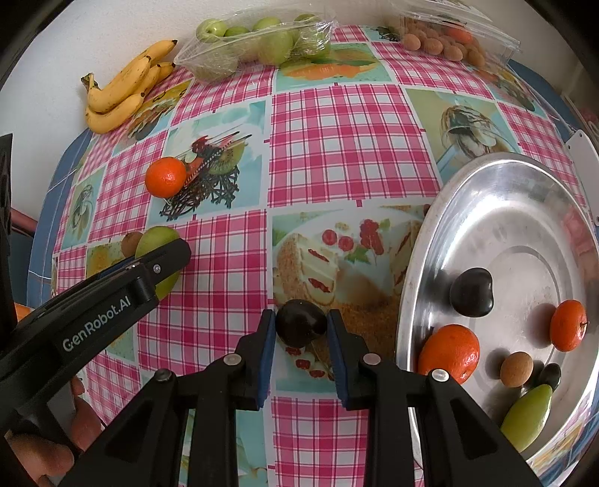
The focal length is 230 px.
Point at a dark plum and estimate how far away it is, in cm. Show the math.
Position in the image: (299, 325)
Endpoints: (286, 302), (312, 340)
Size in pixels = √((312 − 286)² + (340 − 302)²) = 46 px
Actual size ≈ 2.5 cm
Distance = focal length × actual size / size in pixels = 230 × 2.5 / 46 = 12.5 cm
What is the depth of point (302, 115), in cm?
16.7
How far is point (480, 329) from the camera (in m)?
0.108
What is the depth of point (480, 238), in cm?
11.9
